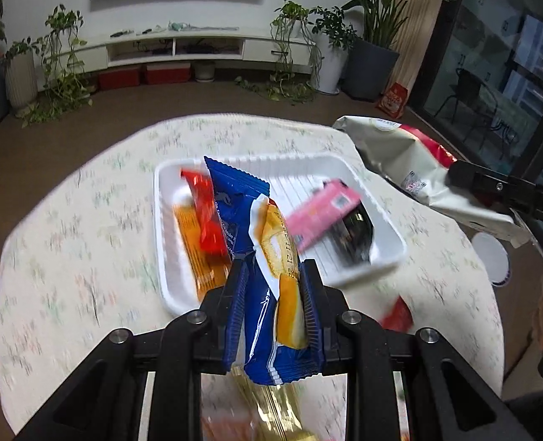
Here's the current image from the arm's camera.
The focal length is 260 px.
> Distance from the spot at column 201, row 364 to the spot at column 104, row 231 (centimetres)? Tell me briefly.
That's roughly 25.9 cm.
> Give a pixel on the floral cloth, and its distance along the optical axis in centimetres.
column 70, row 251, 22.9 cm
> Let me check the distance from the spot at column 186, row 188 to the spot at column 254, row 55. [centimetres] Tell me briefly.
About 166.5 cm, straight-line.
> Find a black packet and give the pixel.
column 354, row 235
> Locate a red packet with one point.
column 397, row 317
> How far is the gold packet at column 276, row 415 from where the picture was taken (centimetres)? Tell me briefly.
It's about 16.8 cm away.
